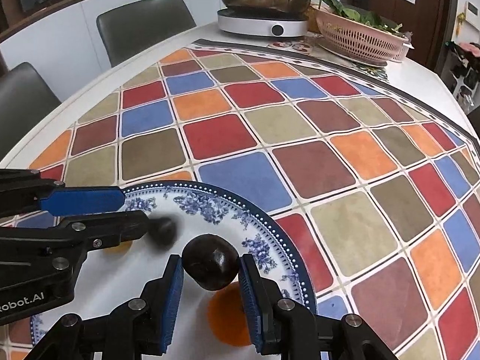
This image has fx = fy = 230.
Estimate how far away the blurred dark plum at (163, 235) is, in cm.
18.4
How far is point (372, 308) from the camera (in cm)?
12.8
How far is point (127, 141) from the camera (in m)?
0.258
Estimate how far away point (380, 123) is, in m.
0.247
